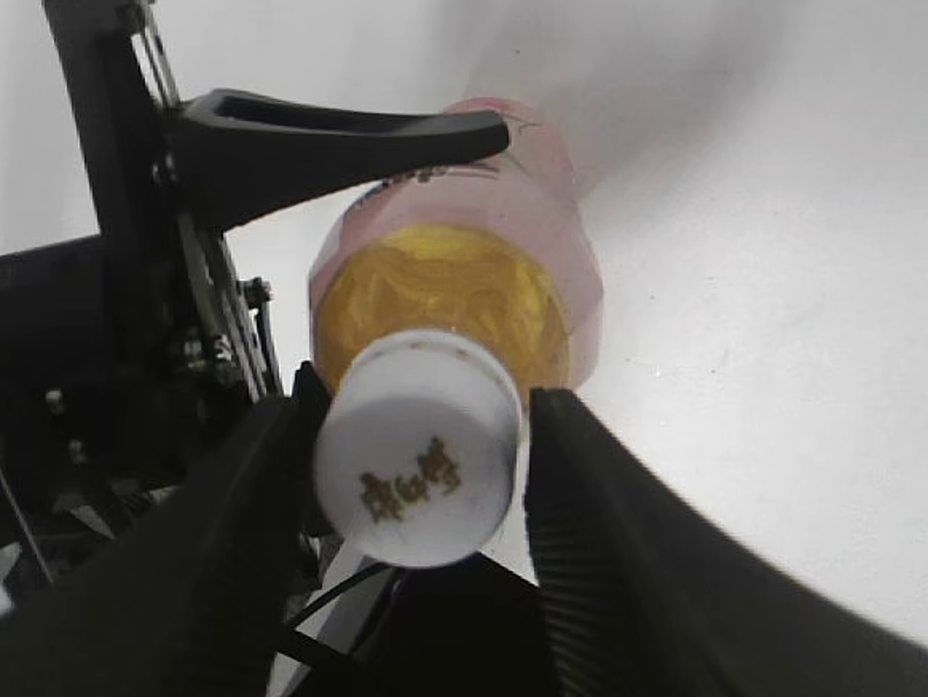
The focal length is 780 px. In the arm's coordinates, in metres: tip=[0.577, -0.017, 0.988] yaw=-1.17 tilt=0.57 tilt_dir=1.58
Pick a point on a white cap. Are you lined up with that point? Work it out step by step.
White cap: pixel (420, 437)
Spot straight below the gripper: (413, 449)
Gap right in the image ≈ 0.004 m
Gap up in the image ≈ 0.005 m
Image right, in the arm's axes = (cos(yaw), sin(yaw)) = (cos(-1.17), sin(-1.17)) = (0.390, -0.921)
Image up, in the arm's axes = (-sin(yaw), cos(yaw)) = (0.921, 0.390)
Move = gap right · image right + gap up · image up = 0.004 · (0.390, -0.921) + 0.005 · (0.921, 0.390) = (0.006, -0.002) m
New position = tip + move = (0.577, -0.017) + (0.006, -0.002) = (0.583, -0.019) m
Length of the move = √(0.006² + (-0.002)²) = 0.006 m
Lined up (within 0.02 m)? 0.006 < 0.02, so yes
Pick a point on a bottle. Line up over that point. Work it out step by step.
Bottle: pixel (455, 289)
Spot straight below the gripper: (413, 449)
Gap right in the image ≈ -0.011 m, ignoring height (the point only appears right of the landing spot because of the viewpoint)
Gap up in the image ≈ 0.017 m
Image right, in the arm's axes = (cos(yaw), sin(yaw)) = (cos(-1.17), sin(-1.17)) = (0.390, -0.921)
Image up, in the arm's axes = (-sin(yaw), cos(yaw)) = (0.921, 0.390)
Move = gap right · image right + gap up · image up = -0.011 · (0.390, -0.921) + 0.017 · (0.921, 0.390) = (0.011, 0.017) m
New position = tip + move = (0.577, -0.017) + (0.011, 0.017) = (0.588, 0.000) m
Length of the move = √(0.011² + 0.017²) = 0.02025 m
Lined up already (within 0.02 m)? 0.02025 ≥ 0.02, so no
